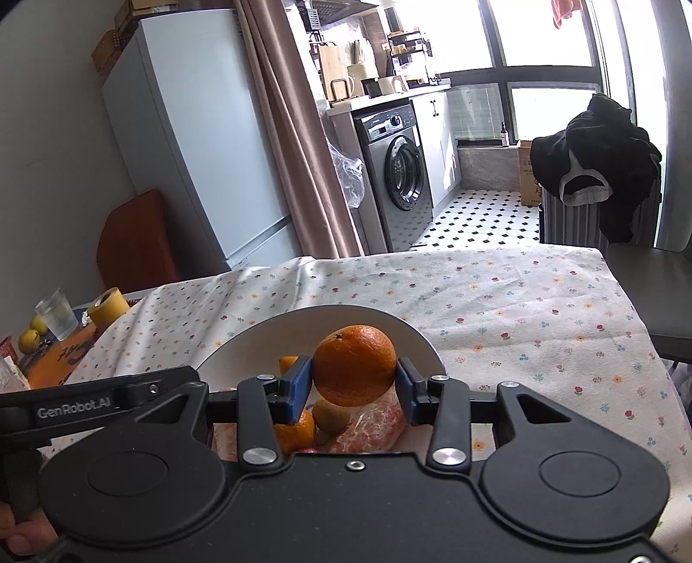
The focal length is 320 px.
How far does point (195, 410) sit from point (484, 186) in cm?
272.4

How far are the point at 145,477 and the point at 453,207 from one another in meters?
2.438

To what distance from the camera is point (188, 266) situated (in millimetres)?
1068

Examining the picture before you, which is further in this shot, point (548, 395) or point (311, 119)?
point (311, 119)

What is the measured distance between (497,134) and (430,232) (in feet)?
3.730

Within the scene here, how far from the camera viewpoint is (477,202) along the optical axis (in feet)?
7.387

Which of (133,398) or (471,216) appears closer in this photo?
(133,398)

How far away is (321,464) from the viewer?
0.183ft

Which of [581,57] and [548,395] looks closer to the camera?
[548,395]

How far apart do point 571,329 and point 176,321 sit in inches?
18.52

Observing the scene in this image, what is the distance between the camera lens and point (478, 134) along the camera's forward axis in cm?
233.1

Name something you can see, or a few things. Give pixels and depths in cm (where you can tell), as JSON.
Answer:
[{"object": "clear glass", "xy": [56, 314]}, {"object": "plate", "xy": [242, 342], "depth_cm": 26.8}, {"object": "fridge", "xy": [195, 143], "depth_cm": 81.6}, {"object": "orange", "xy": [355, 366], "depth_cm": 12.5}, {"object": "brownish fruit", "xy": [331, 416], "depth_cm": 19.8}, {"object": "washing machine", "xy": [400, 167], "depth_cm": 169.1}]

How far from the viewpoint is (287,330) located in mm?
274

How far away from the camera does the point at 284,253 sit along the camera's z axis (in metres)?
1.169

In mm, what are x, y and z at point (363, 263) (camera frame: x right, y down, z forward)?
(10, -28, 402)

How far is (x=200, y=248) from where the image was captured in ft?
3.282

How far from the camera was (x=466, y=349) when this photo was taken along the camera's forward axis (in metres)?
0.244

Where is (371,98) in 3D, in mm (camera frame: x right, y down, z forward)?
(83, -955, 1444)
